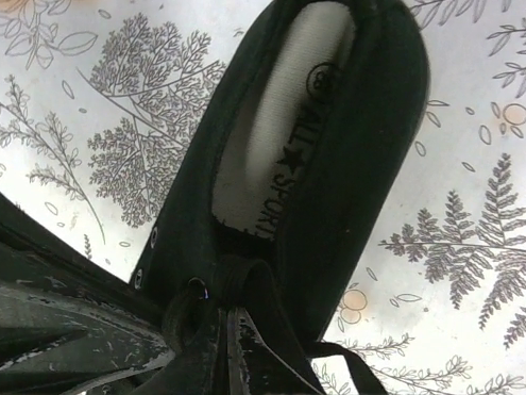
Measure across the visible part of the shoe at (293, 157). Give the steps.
Actual span ≈ 7.3 cm
Edges: (202, 116), (384, 199)
Apparent span = √((384 - 202)² + (199 - 116)²) = 200 px
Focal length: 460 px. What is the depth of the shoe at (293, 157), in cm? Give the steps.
Depth = focal length · actual span / apparent span = 460 · 7.3 / 200 = 16.8 cm
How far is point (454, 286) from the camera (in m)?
0.184
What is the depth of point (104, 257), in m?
0.233
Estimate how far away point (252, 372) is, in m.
0.089
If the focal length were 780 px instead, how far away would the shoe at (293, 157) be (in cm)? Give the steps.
Depth = focal length · actual span / apparent span = 780 · 7.3 / 200 = 28.5 cm
